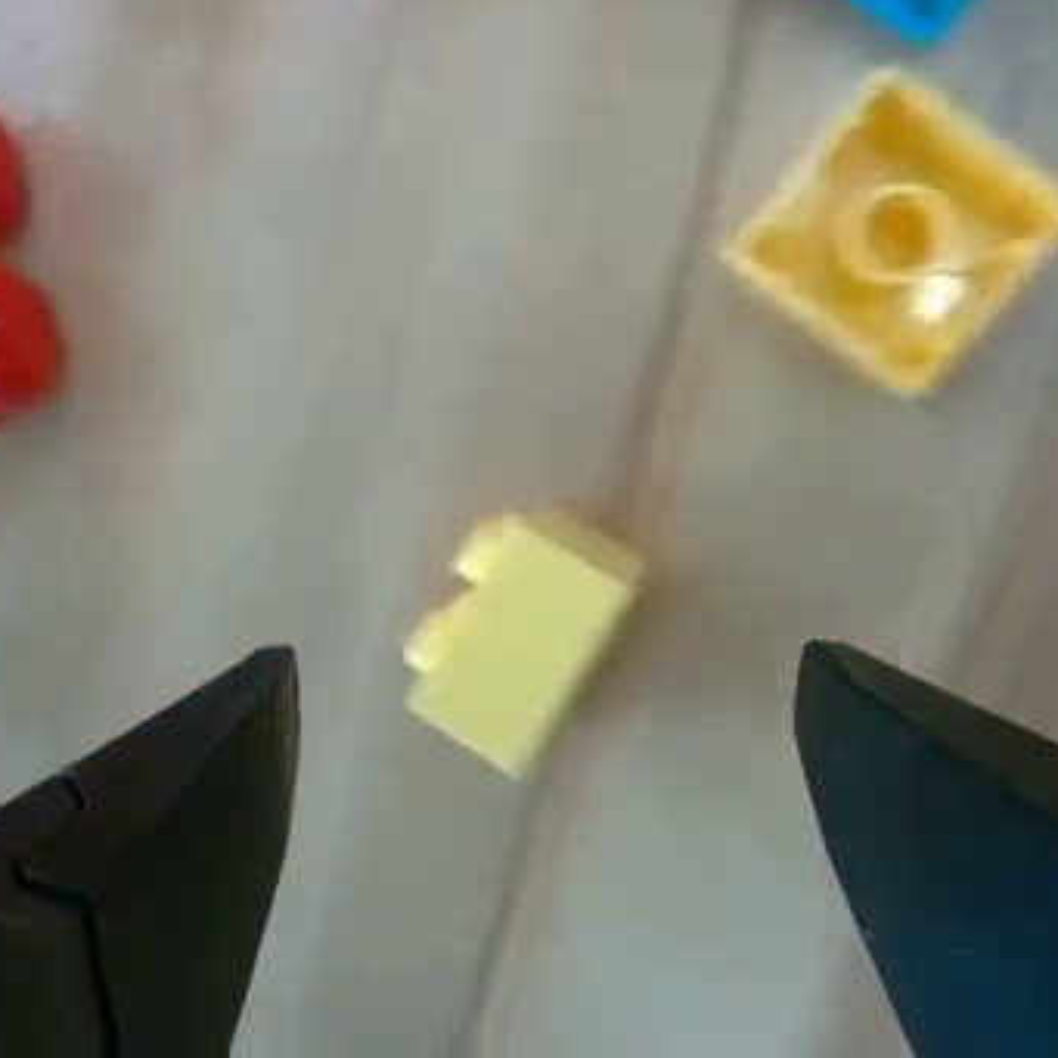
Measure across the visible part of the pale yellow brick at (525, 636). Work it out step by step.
Real span ≈ 2.2 cm
Endpoints: (456, 596), (587, 672)
Span in pixels = √((587 - 456)² + (672 - 596)²) = 151 px
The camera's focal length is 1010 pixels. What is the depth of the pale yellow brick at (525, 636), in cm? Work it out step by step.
Depth = focal length × real span / span in pixels = 1010 × 2.2 / 151 = 14.7 cm
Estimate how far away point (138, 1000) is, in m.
0.065
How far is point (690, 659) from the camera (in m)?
0.165
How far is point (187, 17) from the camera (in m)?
0.177
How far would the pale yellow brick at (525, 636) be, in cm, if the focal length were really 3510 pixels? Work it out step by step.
Depth = focal length × real span / span in pixels = 3510 × 2.2 / 151 = 51.1 cm
